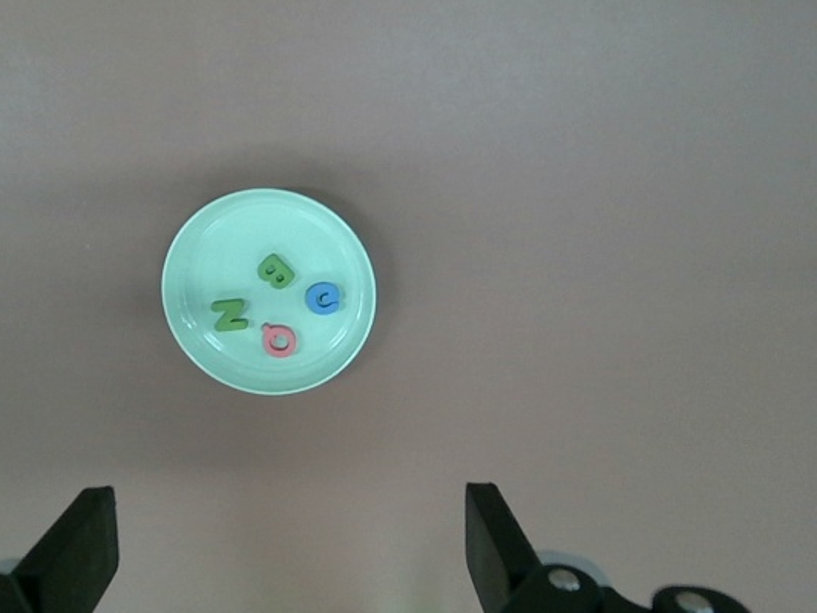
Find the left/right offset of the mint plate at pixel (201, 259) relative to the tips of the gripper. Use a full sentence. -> The left-right offset of the mint plate at pixel (201, 259) with respect to the end effector is 10.7 cm to the left.
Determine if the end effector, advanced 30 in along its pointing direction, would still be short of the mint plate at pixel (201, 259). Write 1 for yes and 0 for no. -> 0
